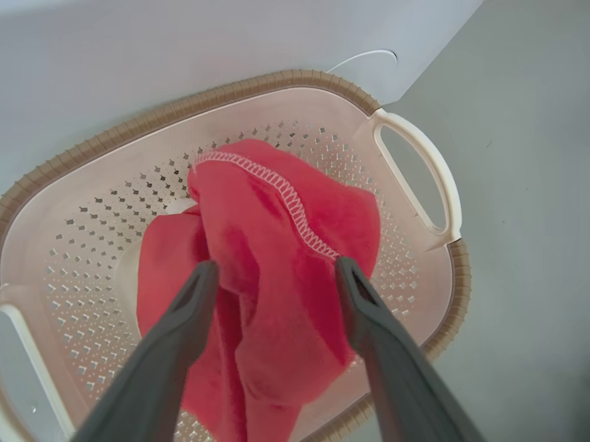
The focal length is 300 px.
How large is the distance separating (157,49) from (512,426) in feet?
1.464

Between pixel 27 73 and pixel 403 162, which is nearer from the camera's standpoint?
pixel 27 73

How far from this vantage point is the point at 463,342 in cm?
31.5

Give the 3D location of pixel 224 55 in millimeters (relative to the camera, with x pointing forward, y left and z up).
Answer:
(169, 41, 96)

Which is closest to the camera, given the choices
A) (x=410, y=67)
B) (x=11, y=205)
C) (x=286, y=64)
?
(x=11, y=205)

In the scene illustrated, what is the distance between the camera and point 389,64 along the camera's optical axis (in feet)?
0.880

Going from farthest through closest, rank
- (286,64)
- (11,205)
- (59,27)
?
1. (286,64)
2. (11,205)
3. (59,27)

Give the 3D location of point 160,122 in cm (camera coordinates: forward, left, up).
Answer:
(18.1, 8.3, 6.1)

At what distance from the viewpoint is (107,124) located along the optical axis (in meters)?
0.178

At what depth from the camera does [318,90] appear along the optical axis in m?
0.210

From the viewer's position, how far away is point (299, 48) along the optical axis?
192 mm

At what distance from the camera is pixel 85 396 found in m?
0.182

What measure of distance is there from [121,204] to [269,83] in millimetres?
139

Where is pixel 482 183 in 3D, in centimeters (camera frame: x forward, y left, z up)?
(36.0, -22.4, 4.4)

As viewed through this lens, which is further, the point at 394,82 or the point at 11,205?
the point at 394,82

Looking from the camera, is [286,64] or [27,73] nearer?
[27,73]

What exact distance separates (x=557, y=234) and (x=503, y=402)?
0.683ft

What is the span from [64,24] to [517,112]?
49.0cm

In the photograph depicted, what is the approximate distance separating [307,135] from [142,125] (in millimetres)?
124

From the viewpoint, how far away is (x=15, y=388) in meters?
0.231

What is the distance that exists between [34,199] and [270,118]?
158 millimetres

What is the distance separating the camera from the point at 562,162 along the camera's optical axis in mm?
393

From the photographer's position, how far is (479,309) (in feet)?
1.066
